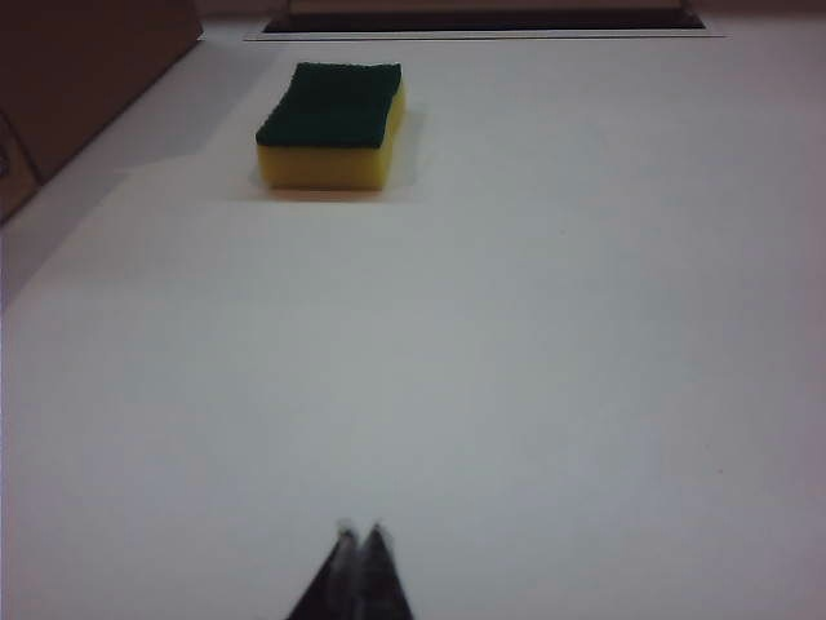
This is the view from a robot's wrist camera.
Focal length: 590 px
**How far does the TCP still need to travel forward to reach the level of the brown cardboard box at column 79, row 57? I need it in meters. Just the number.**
0.328

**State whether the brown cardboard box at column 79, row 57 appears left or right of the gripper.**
left

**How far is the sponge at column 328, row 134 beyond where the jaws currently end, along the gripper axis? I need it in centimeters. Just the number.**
25.9

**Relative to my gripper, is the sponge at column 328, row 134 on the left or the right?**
left

